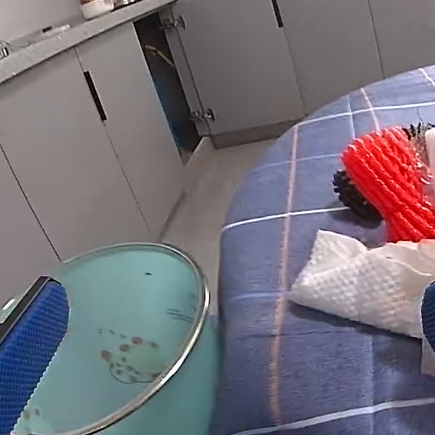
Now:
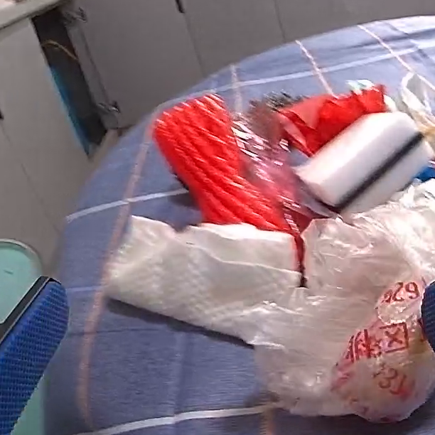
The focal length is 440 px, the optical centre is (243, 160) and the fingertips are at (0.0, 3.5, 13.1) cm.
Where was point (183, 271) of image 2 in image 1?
[380, 281]
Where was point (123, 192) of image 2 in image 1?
[284, 205]
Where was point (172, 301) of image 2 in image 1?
[365, 307]
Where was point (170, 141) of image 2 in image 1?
[365, 166]
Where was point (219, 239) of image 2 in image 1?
[417, 254]
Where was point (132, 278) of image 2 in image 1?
[325, 286]
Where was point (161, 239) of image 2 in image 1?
[355, 252]
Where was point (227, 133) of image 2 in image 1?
[413, 162]
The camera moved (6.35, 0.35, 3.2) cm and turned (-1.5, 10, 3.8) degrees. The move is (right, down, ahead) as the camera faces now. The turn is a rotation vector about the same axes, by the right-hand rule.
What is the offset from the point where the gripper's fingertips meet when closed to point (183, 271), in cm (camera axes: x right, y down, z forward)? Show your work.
Match in image 1: (380, 281)
Lens distortion: too large to triangulate
Depth by eye ~ 19.4 cm
Right of the camera = (x - centre x) * depth / focal length = (183 - 243) * 19.4 / 440 = -2.6 cm
Down from the camera = (y - centre y) * depth / focal length = (271 - 160) * 19.4 / 440 = 4.9 cm
From the fingertips = (right, down, depth) - fingertips = (-2.6, 4.9, 19.4) - (0.0, 3.5, 13.1) = (-2.6, 1.4, 6.3) cm
Would the fingertips close on that exact spot? no
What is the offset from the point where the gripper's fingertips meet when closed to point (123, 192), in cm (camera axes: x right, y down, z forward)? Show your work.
Match in image 1: (284, 205)
Lens distortion: small
Corrected for the turn = (284, 205) rotated by (1.5, -10, -3.8) degrees = (210, 193)
Parallax in x = 210 - 123 = 87 px
Pixels from centre = 210 - 243 = -33 px
Depth = (focal length * move right - pixels from centre * move ahead) / parallax = (440 * 6.35 - (-33) * 3.2) / 87 = (2794 - (-105.6)) / 87 = 2899.6 / 87 = 33.3 cm
Right of the camera ~ -9.3 cm
Down from the camera ~ 2.5 cm
From the fingertips = (right, down, depth) - fingertips = (-9.3, 2.5, 33.3) - (0.0, 3.5, 13.1) = (-9.3, -1.0, 20.2) cm
Would the fingertips close on that exact spot? no
